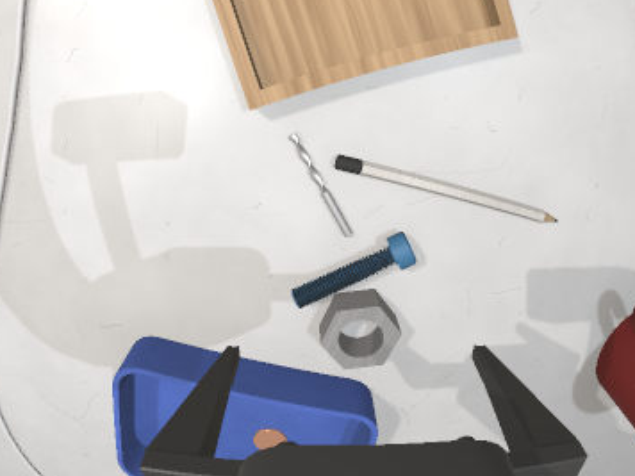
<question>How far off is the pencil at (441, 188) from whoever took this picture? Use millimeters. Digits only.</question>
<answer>215</answer>
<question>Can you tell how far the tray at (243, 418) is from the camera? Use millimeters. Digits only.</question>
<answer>273</answer>
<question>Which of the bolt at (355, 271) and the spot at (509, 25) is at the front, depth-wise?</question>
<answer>spot at (509, 25)</answer>
